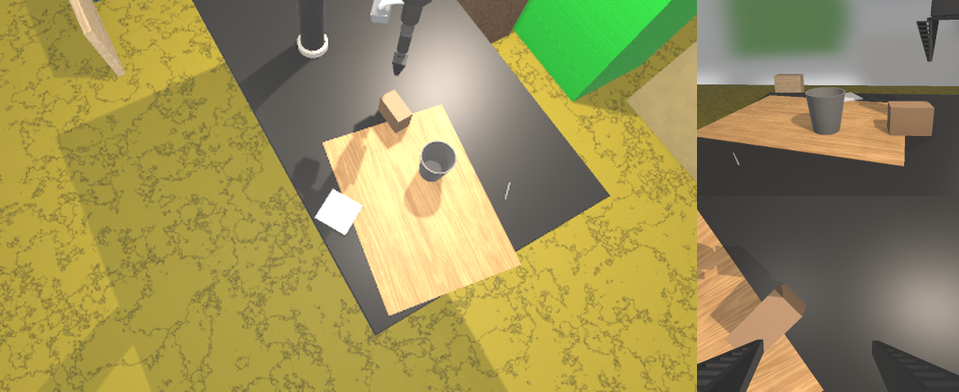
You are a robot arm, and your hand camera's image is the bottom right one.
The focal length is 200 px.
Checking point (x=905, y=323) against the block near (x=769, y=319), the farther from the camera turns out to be point (x=905, y=323).
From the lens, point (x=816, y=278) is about 298 millimeters away.
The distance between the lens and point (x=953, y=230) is 293 millimeters.
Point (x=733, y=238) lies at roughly 285 millimeters from the camera.
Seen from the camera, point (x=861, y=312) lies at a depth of 308 millimeters.
